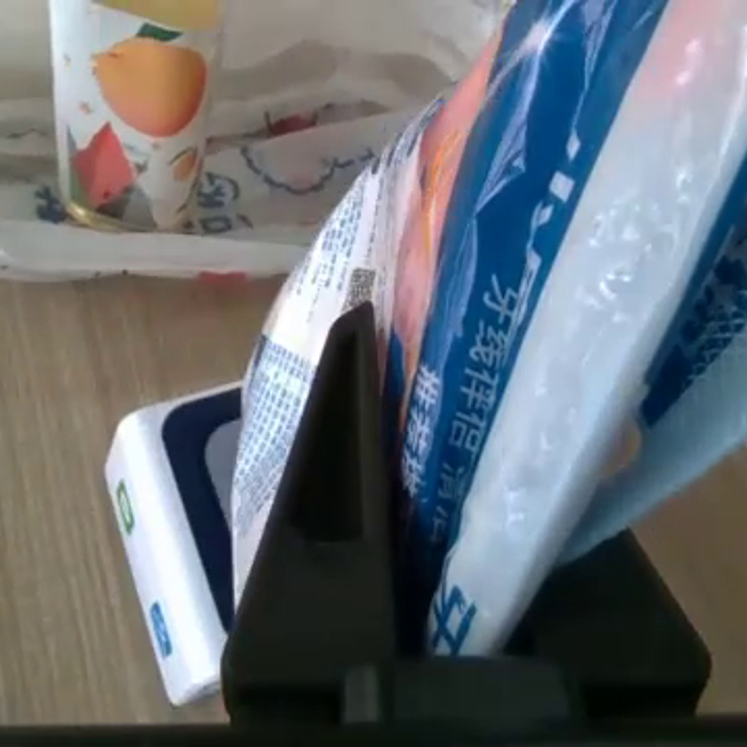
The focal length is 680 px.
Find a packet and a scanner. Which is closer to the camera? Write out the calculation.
Packet: at (602, 312), depth ≈ 5.7 cm
Scanner: at (177, 530), depth ≈ 22.3 cm
Compare the depths: 5.7 < 22.3
Closer: packet
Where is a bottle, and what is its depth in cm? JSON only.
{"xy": [137, 104], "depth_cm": 26.1}
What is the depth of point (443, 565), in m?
0.076
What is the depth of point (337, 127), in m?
0.406
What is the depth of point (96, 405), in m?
0.289
